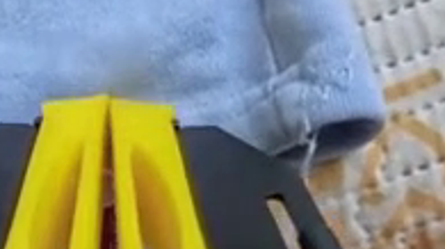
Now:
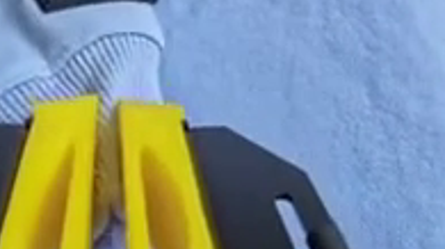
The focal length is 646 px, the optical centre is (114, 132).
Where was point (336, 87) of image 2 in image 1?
out of view
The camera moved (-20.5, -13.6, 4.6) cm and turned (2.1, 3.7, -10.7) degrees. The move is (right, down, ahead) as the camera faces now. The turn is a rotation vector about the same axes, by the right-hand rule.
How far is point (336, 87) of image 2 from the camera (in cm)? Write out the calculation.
In image 1: out of view, so can't triangulate
Estimated depth ≈ 35.2 cm
